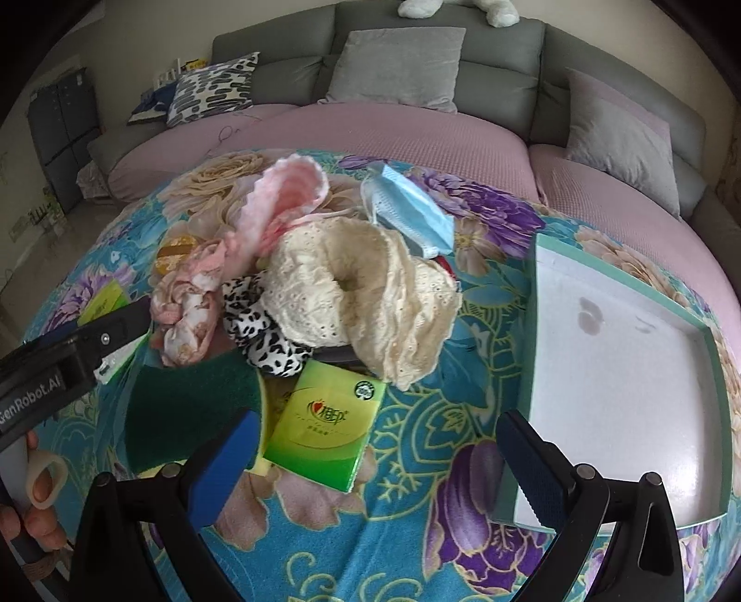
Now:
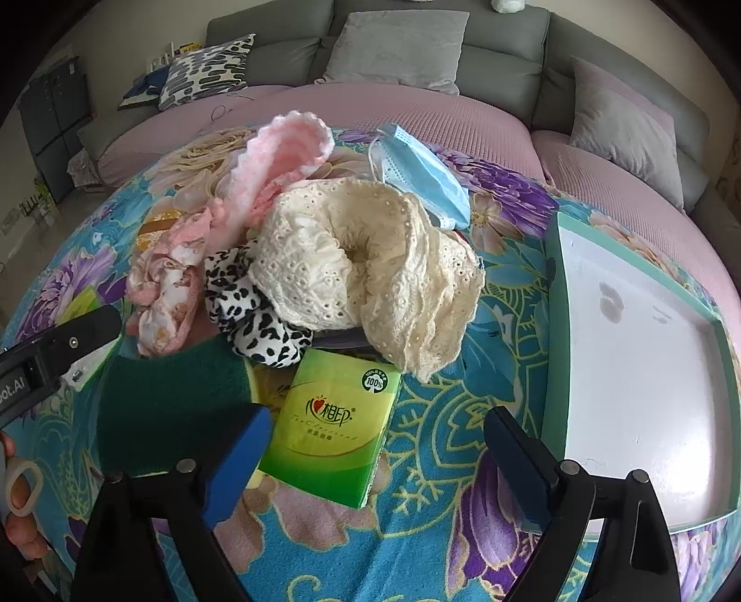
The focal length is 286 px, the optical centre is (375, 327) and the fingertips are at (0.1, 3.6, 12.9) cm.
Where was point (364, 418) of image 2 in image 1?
[355, 419]
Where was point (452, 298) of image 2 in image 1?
[432, 318]
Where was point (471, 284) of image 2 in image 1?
[449, 306]
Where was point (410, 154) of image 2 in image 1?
[396, 190]
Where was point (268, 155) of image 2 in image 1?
[274, 192]
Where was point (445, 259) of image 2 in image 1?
[424, 286]
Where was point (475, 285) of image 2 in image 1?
[452, 306]
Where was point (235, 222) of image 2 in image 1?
[246, 252]
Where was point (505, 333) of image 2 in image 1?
[481, 348]
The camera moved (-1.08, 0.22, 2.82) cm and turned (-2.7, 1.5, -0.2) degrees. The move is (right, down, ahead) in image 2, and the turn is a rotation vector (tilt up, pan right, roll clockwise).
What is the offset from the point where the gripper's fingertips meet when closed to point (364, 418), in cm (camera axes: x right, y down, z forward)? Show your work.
Match in image 1: (355, 419)
Lens distortion: too large to triangulate
Estimated depth ≈ 11.3 cm
Right of the camera = (x - centre x) × depth / focal length = (364 - 375) × 11.3 / 286 = -0.4 cm
Down from the camera = (y - centre y) × depth / focal length = (418 - 327) × 11.3 / 286 = 3.6 cm
Offset = (right, down, depth) - fingertips = (-0.4, 3.6, 11.3) - (0.1, 3.6, 12.9) = (-0.5, 0.0, -1.6) cm
Would the fingertips close on that exact spot? yes
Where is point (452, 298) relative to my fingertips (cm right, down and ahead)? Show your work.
Match in image 1: (432, 318)
Lens distortion: small
Without the rotation = (432, 318) rotated by (2.7, -1.5, 0.2) degrees = (424, 305)
Parallax in x = 424 - 452 = -28 px
Pixels from centre = 424 - 375 = 49 px
Depth = (focal length × move right - pixels from centre × move ahead) / parallax = (286 × (-1.08) - 49 × 2.82) / (-28) = (-308.88 - 138.18) / (-28) = -447.06 / (-28) = 16.0 cm
Right of the camera = (x - centre x) × depth / focal length = (452 - 375) × 16.0 / 286 = 4.3 cm
Down from the camera = (y - centre y) × depth / focal length = (298 - 327) × 16.0 / 286 = -1.6 cm
Offset = (right, down, depth) - fingertips = (4.3, -1.6, 16.0) - (0.1, 3.6, 12.9) = (4.2, -5.2, 3.1) cm
Would the fingertips close on that exact spot? no
